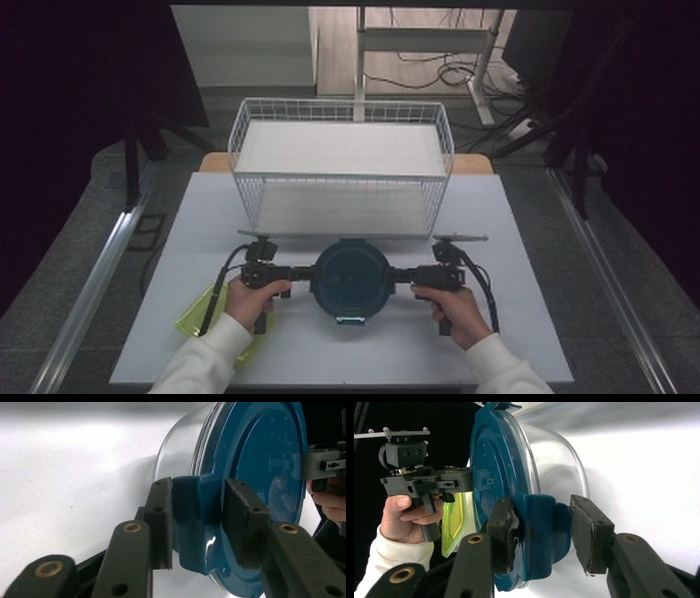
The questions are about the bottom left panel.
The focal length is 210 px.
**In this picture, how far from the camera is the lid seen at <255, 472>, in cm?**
14.0 cm

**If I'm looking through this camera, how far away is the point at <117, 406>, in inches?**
7.2 in

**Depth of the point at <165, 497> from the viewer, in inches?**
3.5 in

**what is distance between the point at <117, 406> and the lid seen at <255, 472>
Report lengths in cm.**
12.7 cm

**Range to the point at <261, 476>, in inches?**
5.9 in

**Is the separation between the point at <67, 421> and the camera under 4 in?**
Nope

